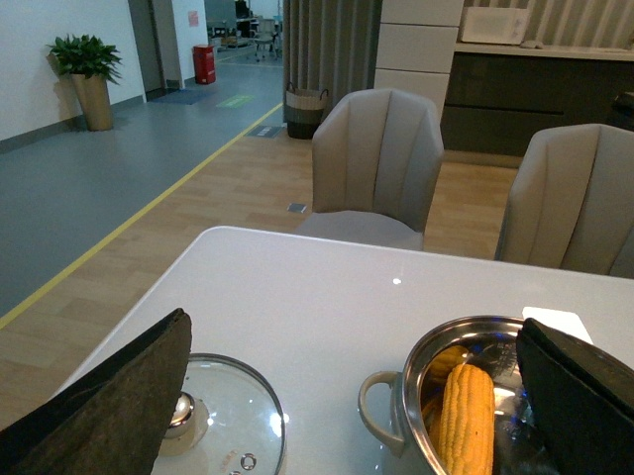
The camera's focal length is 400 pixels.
| the lid at (234,435) left/right of gripper | left |
| end effector lateral offset to the corn at (468,418) (cm) | 12.8 right |
| the lid at (234,435) ahead of fingertips along the approach axis (cm) | 19.6 |
